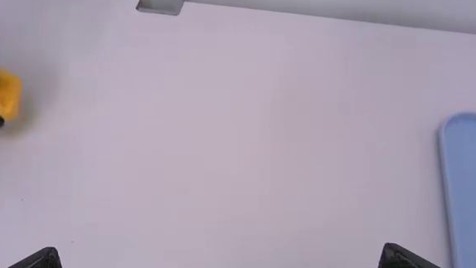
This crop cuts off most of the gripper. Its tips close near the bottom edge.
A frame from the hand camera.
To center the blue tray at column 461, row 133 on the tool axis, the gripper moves 26 centimetres right and 6 centimetres down.
